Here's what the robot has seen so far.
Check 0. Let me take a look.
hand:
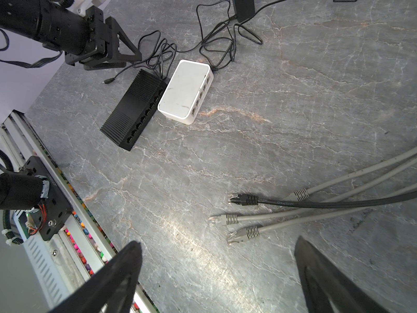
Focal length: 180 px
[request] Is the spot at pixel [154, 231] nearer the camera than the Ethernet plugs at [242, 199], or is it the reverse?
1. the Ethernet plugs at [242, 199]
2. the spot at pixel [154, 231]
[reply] 1
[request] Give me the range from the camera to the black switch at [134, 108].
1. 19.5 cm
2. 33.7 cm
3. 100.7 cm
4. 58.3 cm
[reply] 2
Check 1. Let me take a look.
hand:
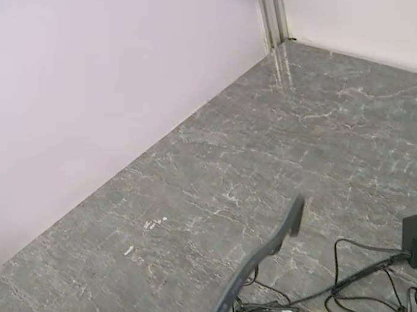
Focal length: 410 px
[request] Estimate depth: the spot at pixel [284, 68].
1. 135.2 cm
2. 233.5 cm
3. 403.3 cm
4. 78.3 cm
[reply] 4
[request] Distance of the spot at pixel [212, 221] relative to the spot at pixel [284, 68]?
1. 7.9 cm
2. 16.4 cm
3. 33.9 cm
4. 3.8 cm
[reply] 3
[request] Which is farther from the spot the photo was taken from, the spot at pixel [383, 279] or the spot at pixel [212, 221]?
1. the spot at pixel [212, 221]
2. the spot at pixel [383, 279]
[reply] 1
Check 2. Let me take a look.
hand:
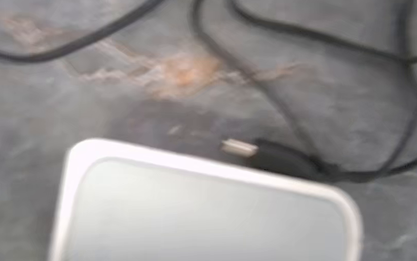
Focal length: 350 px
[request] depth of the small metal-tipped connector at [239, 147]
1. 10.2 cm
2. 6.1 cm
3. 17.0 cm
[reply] 1
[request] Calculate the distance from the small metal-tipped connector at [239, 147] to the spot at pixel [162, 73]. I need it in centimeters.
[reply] 3.0 cm
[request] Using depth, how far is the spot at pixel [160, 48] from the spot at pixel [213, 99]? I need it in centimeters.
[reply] 2.0 cm
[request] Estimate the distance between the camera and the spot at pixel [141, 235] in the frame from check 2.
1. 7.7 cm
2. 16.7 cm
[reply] 1
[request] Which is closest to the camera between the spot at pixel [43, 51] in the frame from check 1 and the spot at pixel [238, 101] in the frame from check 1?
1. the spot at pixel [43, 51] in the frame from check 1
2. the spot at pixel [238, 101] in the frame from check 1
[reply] 1
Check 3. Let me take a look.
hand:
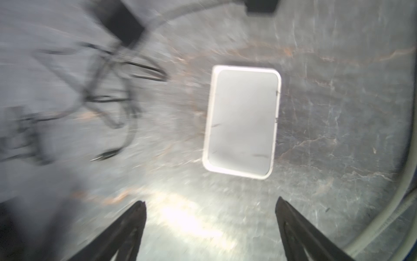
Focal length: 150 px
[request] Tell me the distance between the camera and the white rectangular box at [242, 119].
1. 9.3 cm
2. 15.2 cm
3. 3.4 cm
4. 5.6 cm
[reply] 2
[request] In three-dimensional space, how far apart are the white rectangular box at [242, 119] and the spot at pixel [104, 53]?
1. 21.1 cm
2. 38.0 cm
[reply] 1
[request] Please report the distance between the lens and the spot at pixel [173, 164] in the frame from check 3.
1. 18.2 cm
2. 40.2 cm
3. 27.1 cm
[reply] 1
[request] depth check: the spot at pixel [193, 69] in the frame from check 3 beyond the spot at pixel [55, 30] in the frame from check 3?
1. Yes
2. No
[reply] 2
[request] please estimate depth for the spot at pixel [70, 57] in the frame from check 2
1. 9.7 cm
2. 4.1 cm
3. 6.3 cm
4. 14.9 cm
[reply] 1
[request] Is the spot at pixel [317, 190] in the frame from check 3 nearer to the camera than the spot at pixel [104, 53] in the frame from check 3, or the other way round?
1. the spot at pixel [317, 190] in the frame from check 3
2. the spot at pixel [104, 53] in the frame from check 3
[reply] 1
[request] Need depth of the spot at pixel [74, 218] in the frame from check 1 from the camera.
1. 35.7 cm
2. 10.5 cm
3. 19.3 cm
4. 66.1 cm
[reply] 4
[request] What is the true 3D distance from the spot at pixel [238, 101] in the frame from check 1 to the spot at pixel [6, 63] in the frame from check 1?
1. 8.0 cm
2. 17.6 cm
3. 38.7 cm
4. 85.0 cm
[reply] 3
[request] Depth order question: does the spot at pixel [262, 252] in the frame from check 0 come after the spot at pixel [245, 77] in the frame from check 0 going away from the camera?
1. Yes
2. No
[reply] 2
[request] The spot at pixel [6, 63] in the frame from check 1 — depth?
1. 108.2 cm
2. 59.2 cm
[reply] 2
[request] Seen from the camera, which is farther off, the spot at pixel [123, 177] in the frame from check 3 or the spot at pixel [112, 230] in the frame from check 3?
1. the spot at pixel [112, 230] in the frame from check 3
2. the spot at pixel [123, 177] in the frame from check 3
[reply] 2
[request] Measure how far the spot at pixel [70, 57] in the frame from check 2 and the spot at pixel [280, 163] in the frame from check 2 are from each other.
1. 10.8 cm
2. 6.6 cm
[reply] 2
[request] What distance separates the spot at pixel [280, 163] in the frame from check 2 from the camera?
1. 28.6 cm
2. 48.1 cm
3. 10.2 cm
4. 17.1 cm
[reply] 3
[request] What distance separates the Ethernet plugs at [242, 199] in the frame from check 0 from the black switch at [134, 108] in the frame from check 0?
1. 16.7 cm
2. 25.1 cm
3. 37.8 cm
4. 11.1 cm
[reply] 2
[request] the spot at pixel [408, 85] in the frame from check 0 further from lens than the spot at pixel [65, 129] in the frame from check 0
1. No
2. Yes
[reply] 1
